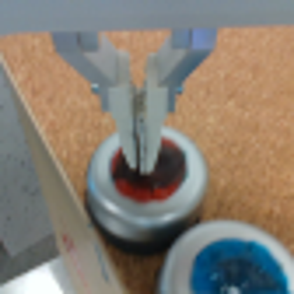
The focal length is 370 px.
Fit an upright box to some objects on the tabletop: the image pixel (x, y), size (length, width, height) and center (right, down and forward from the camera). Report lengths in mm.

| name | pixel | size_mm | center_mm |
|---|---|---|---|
| silver round push light | [138, 225] | [66, 60, 42] | [-1, 27, 212] |

